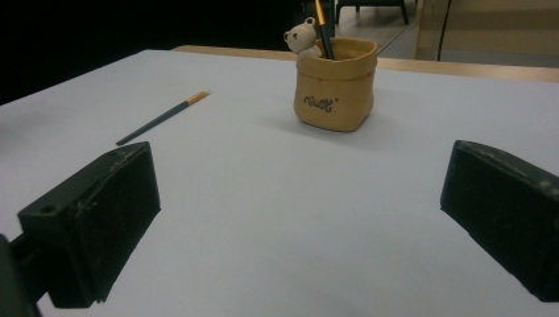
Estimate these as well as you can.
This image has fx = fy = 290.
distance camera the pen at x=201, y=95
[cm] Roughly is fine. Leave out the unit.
42
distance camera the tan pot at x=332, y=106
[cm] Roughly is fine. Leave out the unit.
28
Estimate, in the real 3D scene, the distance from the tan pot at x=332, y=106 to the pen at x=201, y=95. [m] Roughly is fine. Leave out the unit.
0.22
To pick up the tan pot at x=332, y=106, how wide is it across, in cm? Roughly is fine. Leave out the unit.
7
